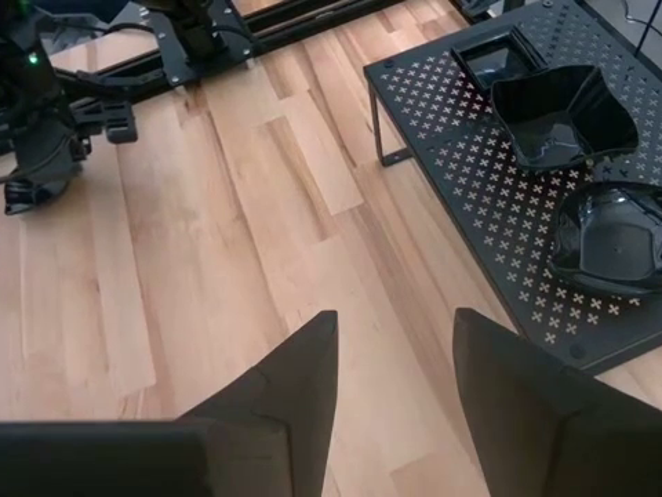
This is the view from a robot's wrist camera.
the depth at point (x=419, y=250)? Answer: 47.8 centimetres
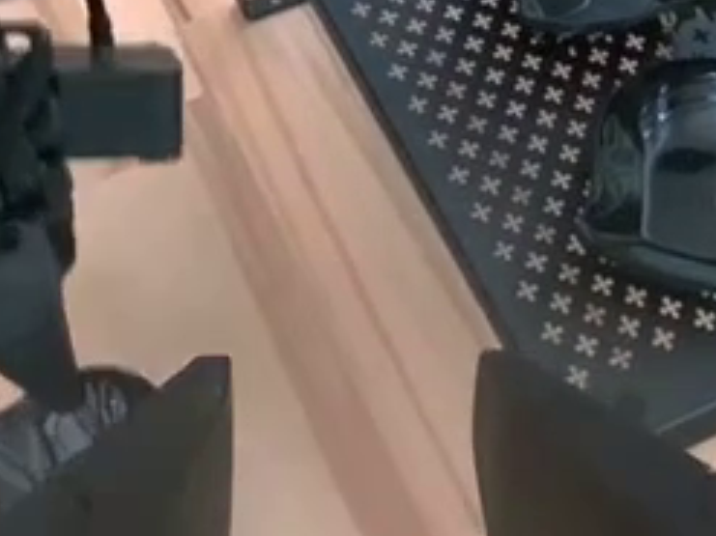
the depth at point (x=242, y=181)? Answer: 48.4 centimetres
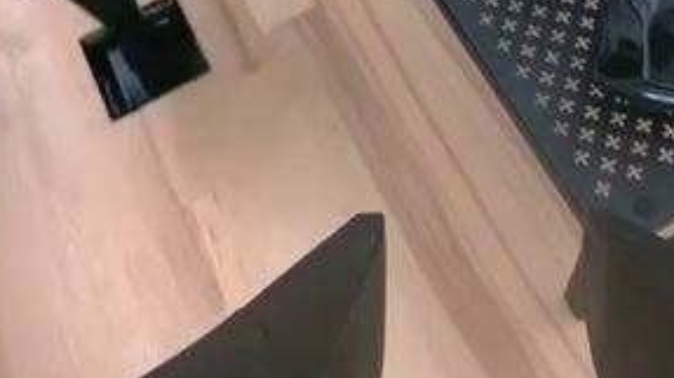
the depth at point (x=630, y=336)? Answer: 8.6 centimetres
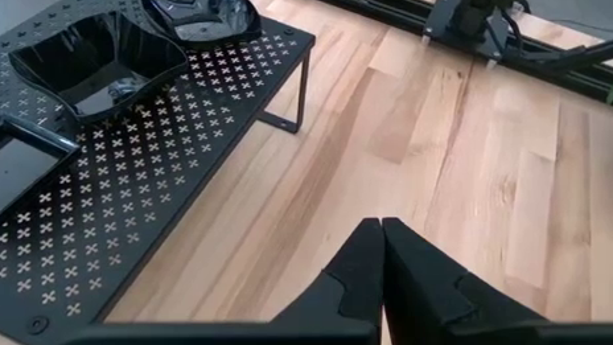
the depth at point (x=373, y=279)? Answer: 7.1 centimetres
